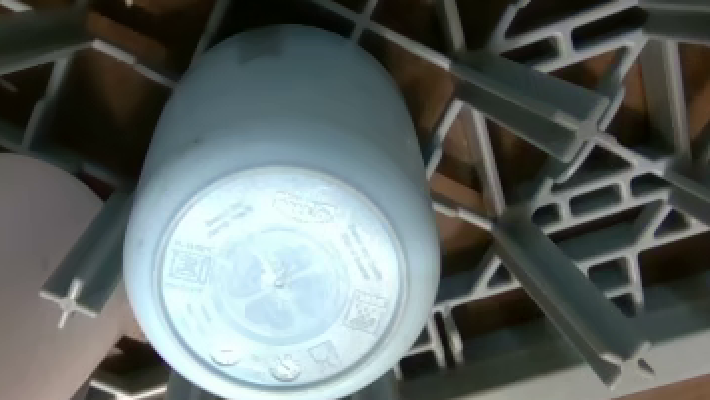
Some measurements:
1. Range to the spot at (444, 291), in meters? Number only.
0.226
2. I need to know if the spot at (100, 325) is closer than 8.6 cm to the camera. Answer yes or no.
No
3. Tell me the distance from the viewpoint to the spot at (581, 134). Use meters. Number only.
0.125
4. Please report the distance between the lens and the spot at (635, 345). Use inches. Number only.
5.6
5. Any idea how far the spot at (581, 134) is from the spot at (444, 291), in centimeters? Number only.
11.1
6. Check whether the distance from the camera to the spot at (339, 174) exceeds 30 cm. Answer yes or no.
No
